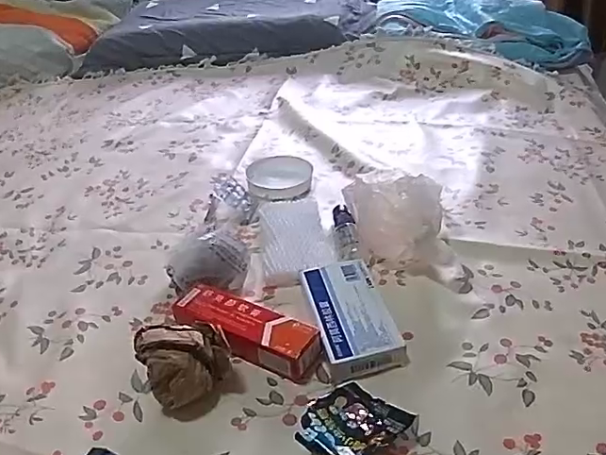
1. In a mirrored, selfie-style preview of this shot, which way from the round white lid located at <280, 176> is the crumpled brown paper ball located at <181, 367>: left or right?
right
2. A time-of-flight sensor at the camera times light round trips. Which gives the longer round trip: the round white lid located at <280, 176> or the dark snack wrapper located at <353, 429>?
the round white lid
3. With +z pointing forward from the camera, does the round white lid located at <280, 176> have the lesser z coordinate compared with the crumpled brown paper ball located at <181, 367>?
no
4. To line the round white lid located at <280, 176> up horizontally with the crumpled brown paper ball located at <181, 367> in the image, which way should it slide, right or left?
left
